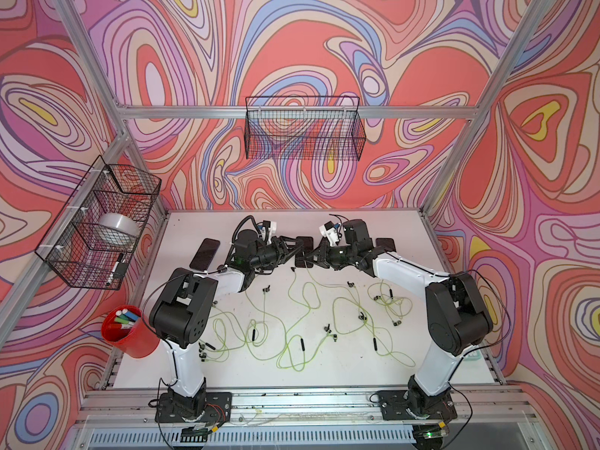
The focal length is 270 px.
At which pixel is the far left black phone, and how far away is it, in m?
(203, 257), 1.045 m
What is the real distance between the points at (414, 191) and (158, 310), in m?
1.117
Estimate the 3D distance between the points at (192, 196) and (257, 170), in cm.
32.2
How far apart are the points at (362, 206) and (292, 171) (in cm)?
37.9
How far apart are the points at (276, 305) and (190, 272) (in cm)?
44.0
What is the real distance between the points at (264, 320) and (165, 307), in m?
0.443
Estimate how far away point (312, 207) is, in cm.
126.4
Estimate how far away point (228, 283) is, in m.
0.656
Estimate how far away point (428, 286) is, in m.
0.523
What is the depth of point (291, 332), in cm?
88.9
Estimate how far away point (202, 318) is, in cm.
52.4
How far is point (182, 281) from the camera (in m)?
0.542
